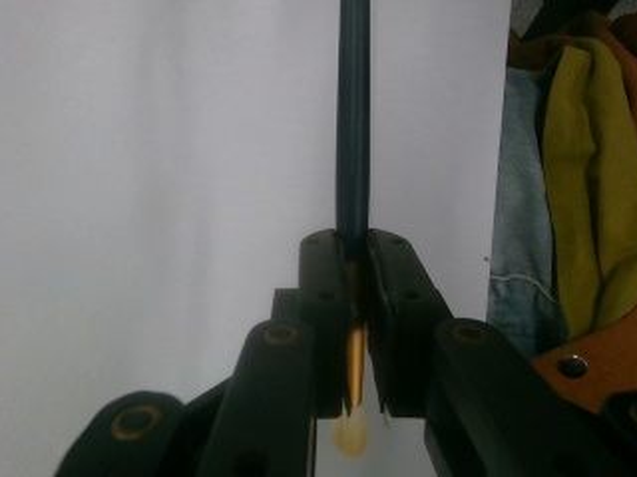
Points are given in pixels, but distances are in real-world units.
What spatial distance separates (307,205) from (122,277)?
0.082 metres

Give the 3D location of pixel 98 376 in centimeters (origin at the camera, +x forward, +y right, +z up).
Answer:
(16.4, -8.5, -5.3)

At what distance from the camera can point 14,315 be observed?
16.3 centimetres

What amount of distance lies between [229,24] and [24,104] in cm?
9.4

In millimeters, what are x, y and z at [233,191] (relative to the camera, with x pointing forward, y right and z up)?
(184, -36, 20)

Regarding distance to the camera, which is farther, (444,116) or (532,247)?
(532,247)

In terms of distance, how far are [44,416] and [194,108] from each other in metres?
0.136

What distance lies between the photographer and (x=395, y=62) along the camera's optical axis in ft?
0.679

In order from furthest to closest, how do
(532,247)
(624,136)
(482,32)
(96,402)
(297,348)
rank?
(532,247) → (624,136) → (482,32) → (96,402) → (297,348)

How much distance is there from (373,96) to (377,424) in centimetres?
14.6

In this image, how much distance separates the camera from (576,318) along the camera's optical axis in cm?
24.2

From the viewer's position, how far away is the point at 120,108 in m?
0.182

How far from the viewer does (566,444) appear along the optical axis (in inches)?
1.86

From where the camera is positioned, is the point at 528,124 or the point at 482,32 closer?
the point at 482,32

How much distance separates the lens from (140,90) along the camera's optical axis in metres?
0.184

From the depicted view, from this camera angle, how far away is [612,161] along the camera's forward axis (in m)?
0.242

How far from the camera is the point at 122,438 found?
0.170 ft

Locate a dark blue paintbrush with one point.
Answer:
(351,120)
